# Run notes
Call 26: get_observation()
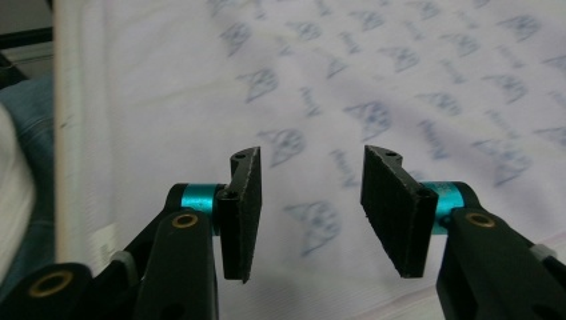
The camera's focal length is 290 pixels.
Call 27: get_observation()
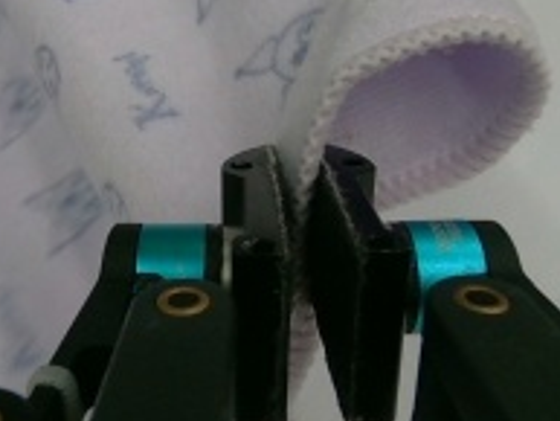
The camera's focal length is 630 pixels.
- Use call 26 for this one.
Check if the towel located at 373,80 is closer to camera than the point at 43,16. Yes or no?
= Yes
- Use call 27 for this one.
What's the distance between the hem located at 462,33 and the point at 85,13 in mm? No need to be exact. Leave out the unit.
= 127
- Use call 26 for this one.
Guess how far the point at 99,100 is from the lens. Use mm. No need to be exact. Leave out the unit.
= 200
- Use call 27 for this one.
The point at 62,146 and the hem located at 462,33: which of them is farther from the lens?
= point at 62,146
